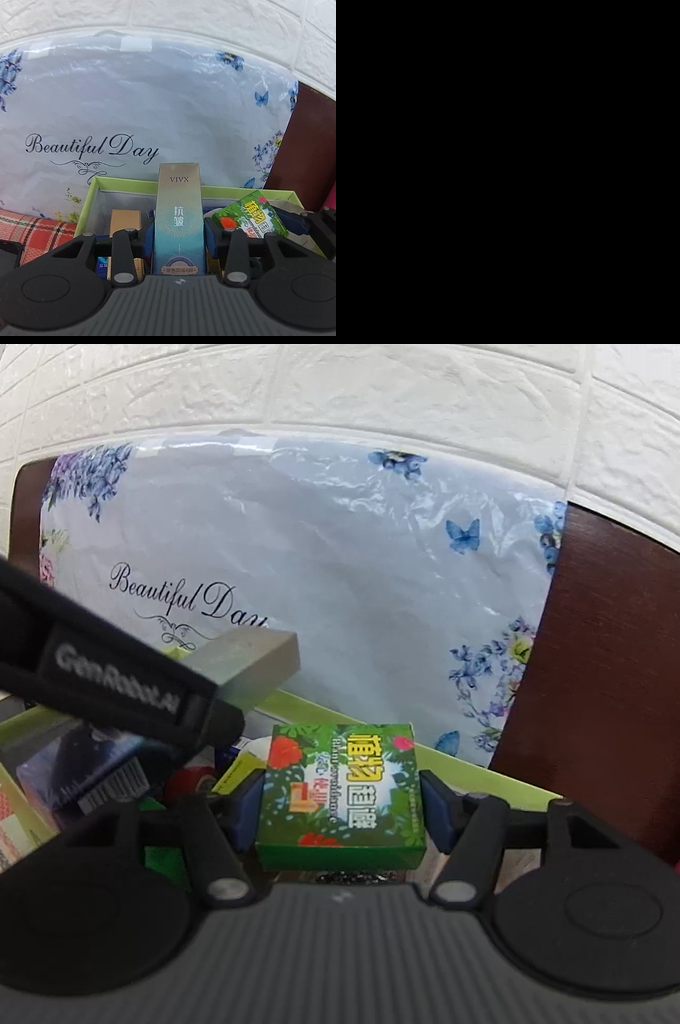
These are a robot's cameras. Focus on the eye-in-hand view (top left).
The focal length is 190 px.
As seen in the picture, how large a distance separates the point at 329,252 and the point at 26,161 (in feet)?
1.130

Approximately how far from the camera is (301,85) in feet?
0.570

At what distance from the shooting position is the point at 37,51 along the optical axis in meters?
0.138

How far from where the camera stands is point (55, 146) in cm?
20.0

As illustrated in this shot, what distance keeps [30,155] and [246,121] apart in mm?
267

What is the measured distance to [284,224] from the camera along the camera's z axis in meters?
0.162

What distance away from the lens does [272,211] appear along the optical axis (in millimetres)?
169

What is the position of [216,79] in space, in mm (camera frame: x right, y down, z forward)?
(47, -88, 171)

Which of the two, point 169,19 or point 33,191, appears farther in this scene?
point 33,191

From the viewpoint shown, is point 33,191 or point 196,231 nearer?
point 196,231

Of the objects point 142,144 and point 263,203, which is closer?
point 263,203

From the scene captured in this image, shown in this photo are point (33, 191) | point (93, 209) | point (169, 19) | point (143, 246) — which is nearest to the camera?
point (143, 246)

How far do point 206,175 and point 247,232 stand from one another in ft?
0.306

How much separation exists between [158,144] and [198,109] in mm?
56

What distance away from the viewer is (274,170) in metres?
0.238

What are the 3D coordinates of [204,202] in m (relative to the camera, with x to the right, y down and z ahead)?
(0.046, 0.043, 0.236)

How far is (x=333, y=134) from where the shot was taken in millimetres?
208

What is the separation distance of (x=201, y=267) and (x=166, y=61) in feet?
0.568

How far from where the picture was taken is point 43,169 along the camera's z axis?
215 mm

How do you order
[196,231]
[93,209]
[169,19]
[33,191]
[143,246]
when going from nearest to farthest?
[143,246] → [196,231] → [169,19] → [93,209] → [33,191]

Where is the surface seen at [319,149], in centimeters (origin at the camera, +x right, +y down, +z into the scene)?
(22.5, -3.0, 22.1)

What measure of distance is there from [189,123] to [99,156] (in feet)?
0.353

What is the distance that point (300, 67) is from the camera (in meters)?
0.178
